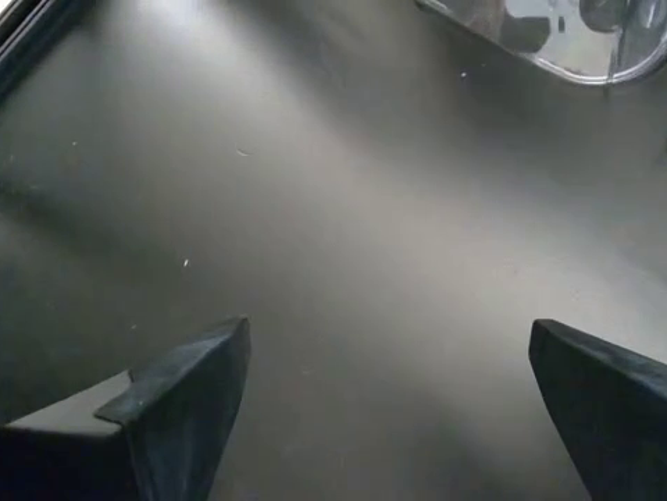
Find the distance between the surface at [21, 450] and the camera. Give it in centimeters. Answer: About 4.2 cm
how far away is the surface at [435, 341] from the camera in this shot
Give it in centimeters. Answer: About 18.7 cm
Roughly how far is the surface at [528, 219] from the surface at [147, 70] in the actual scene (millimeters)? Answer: About 308 mm
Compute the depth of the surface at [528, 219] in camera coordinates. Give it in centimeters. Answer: About 18.7 cm
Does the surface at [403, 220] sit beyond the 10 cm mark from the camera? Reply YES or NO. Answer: YES
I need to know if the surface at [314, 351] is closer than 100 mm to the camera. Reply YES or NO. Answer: NO
